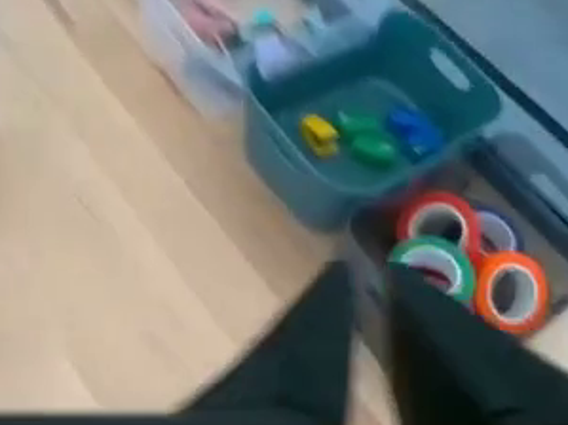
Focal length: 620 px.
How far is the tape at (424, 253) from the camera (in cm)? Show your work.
Actual size ≈ 5.7 cm
Opposite edges: (404, 241), (473, 284)
Size in the image = √((473 − 404)² + (284 − 241)²) = 81 px
Depth = focal length × actual size ÷ size in the image = 620 × 5.7 ÷ 81 = 43.6 cm
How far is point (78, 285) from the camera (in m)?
0.42
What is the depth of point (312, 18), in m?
0.61
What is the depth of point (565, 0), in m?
2.42
